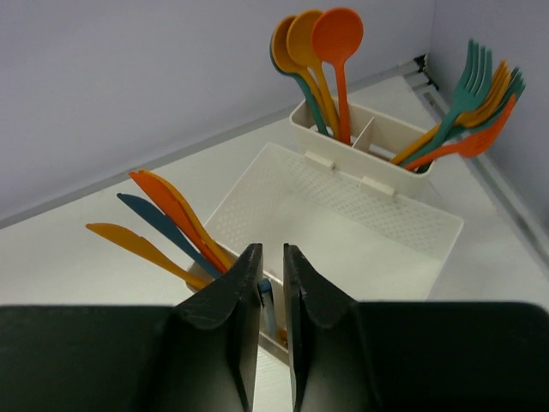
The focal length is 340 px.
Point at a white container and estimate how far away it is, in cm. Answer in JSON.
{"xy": [380, 133], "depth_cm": 30.0}
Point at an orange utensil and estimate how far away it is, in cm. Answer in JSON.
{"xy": [475, 143], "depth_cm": 22.3}
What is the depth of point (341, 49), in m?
0.269
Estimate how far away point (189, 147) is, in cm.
54.6
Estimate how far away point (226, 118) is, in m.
0.526
